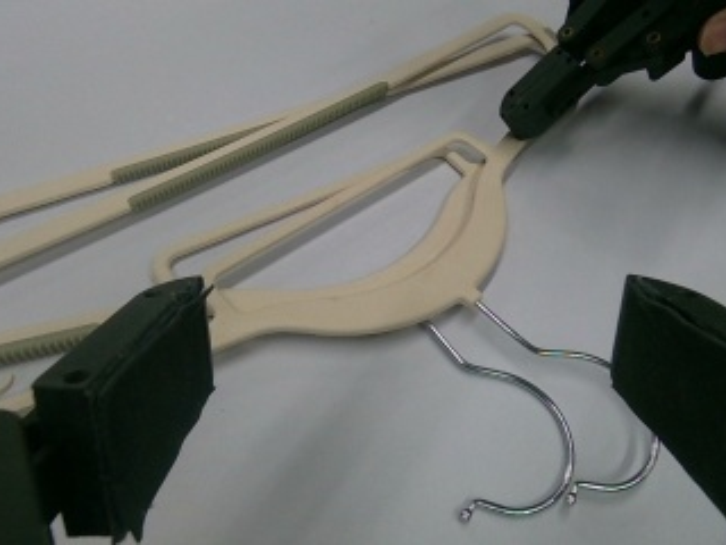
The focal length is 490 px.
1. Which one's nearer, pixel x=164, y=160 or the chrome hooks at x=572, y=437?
The chrome hooks at x=572, y=437 is in front.
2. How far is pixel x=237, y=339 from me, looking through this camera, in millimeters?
The depth is 171 mm.
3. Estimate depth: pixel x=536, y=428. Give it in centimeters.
Looks like 16.5 cm.
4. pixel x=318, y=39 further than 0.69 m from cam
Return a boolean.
false
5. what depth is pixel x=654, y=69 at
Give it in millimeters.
I'd say 226 mm.
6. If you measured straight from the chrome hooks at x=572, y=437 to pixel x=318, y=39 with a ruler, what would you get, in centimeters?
About 26.7 cm, straight-line.
